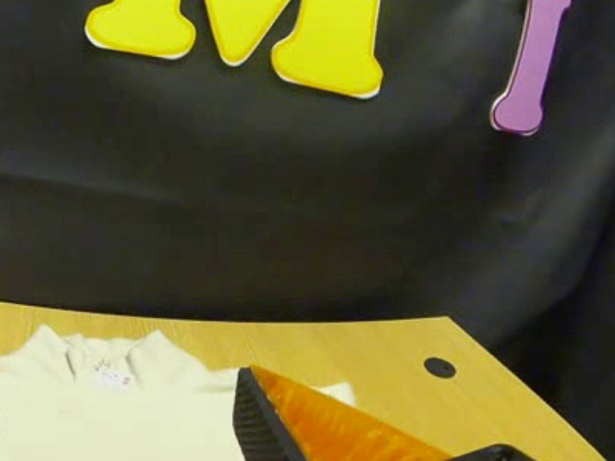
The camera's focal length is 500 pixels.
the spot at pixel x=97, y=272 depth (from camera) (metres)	0.509
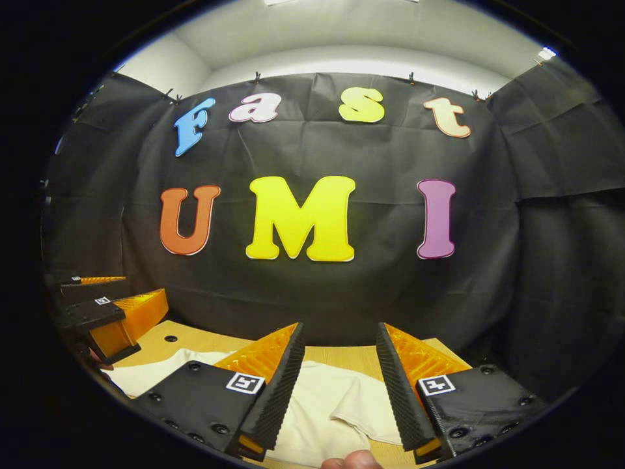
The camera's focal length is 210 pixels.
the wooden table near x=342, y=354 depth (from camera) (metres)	0.569
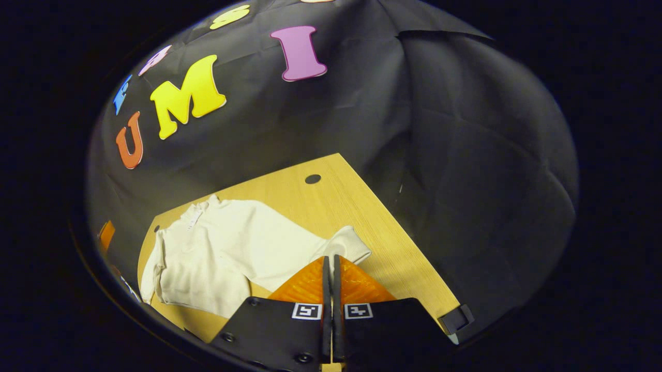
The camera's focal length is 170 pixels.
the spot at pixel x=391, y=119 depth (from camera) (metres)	0.612
